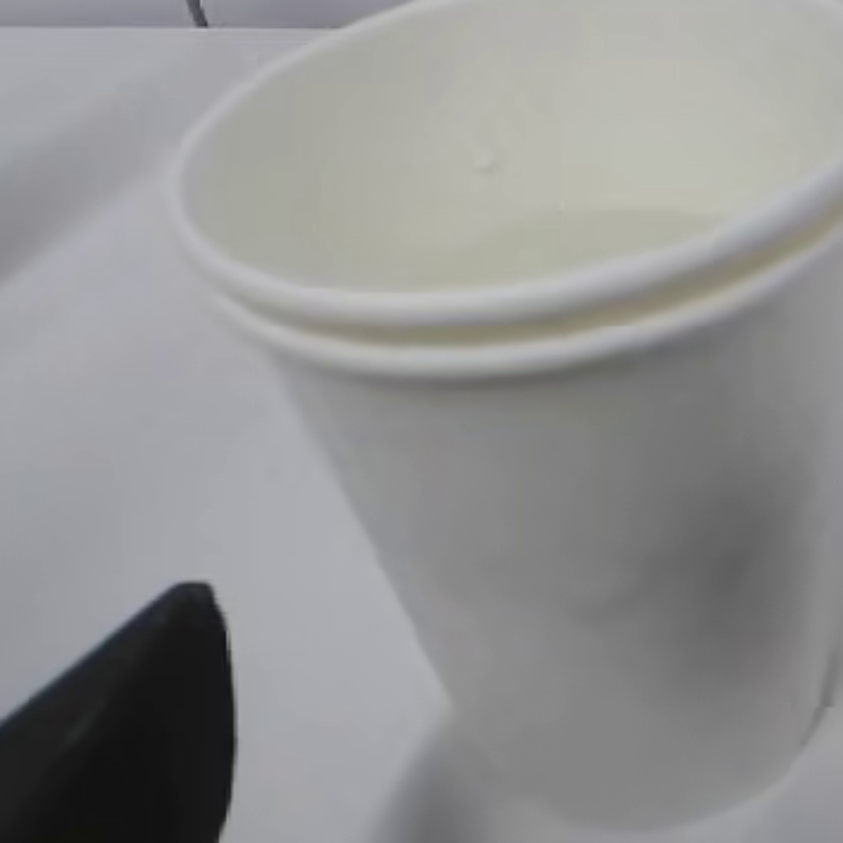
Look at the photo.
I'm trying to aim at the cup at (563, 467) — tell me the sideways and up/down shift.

0.1 centimetres to the right, 2.2 centimetres up.

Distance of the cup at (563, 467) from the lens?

10.8 centimetres.

